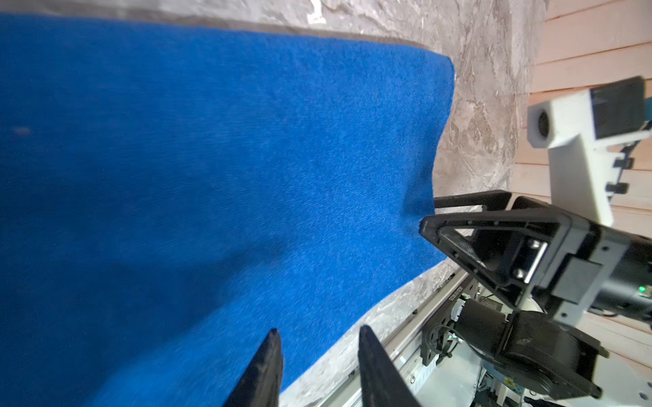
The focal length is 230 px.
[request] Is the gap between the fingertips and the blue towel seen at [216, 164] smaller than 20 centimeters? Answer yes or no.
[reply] Yes
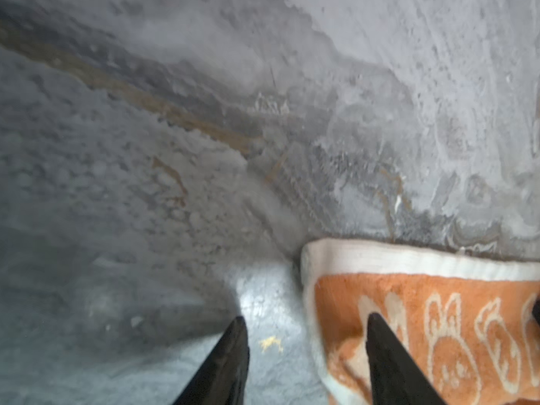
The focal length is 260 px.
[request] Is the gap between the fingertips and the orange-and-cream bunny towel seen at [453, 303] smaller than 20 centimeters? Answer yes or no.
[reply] Yes
